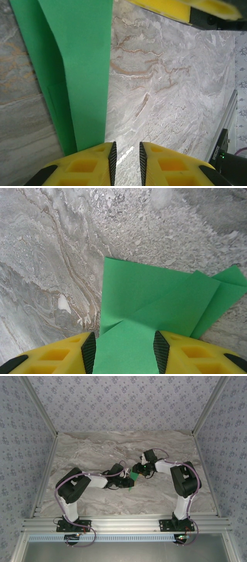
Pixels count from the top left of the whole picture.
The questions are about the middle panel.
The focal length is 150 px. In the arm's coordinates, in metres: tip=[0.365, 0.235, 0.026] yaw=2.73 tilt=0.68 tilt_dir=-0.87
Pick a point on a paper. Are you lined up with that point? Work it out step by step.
Paper: pixel (154, 300)
Going straight down, the gripper lands at: (133, 332)
Offset right in the image ≈ 0.014 m
Offset up in the image ≈ 0.023 m
Image right, in the arm's axes = (cos(yaw), sin(yaw)) = (cos(2.73), sin(2.73)) = (-0.916, 0.400)
Image up, in the arm's axes = (-sin(yaw), cos(yaw)) = (-0.400, -0.916)
Move = offset right · image right + offset up · image up = 0.014 · (-0.916, 0.400) + 0.023 · (-0.400, -0.916) = (-0.022, -0.015) m
New position = tip + move = (0.365, 0.235) + (-0.022, -0.015) = (0.343, 0.220) m
Length of the move = √((-0.022)² + (-0.015)²) = 0.027 m
Lined up (within 0.02 m)? 0.027 ≥ 0.02, so no
